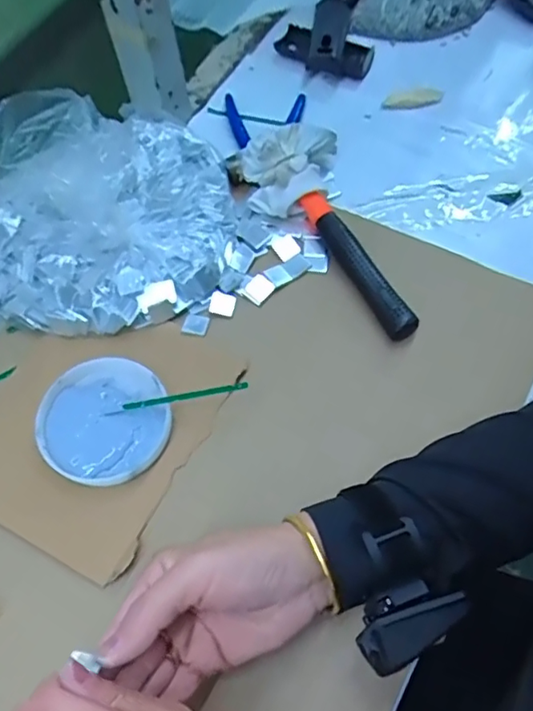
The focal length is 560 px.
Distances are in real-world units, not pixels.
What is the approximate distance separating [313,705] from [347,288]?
32.6 centimetres

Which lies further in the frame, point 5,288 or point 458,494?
point 5,288

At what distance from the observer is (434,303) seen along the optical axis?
60.9cm

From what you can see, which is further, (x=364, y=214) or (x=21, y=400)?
(x=364, y=214)

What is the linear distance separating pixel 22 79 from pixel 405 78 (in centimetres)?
45.0

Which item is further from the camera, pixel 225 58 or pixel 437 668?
pixel 225 58

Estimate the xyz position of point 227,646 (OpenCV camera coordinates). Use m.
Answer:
(-0.024, 0.175, 0.324)

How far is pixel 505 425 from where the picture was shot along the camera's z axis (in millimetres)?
375

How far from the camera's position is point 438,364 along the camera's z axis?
69.6 centimetres

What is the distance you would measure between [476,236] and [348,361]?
15.8cm

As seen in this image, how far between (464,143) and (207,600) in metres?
0.481

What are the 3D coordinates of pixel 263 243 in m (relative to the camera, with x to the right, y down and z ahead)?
(-0.003, -0.098, 0.513)

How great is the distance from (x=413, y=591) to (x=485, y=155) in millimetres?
421

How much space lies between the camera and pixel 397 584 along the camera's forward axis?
1.099 feet

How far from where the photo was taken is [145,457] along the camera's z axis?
42.3 cm

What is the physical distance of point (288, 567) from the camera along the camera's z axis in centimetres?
30.7

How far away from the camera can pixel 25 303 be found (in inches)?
19.26

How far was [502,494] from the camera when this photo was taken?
1.111 ft

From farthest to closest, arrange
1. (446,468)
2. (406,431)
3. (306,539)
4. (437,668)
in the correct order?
(406,431) > (437,668) > (446,468) > (306,539)

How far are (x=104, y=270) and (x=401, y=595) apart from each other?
0.337 meters

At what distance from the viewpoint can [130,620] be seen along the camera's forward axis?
285 mm

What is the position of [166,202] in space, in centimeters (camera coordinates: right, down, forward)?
(-8.7, -13.2, 50.6)

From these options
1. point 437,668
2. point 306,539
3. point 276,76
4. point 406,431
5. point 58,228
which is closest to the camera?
point 306,539
